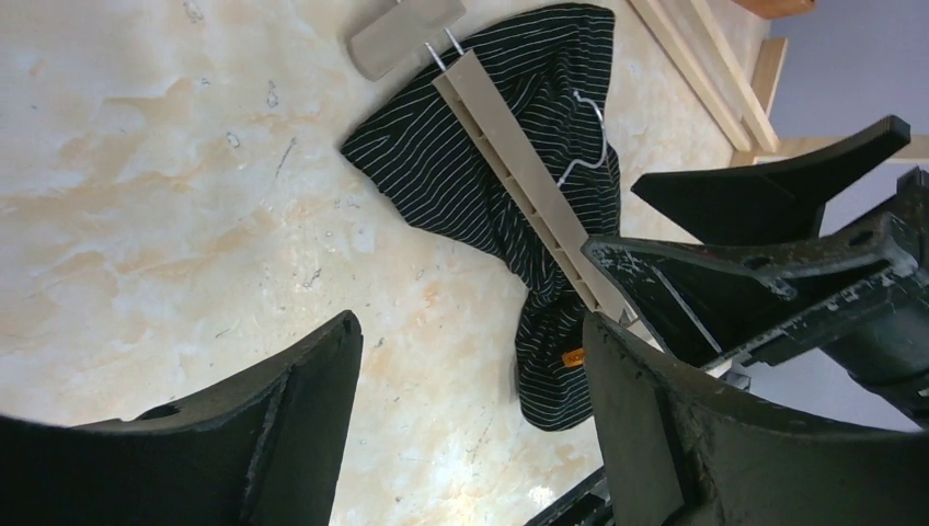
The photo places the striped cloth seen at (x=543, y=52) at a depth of 28.9 cm.
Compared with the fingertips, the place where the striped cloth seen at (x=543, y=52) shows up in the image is higher.
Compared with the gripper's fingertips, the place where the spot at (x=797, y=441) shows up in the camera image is lower.
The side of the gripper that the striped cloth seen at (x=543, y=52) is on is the right.
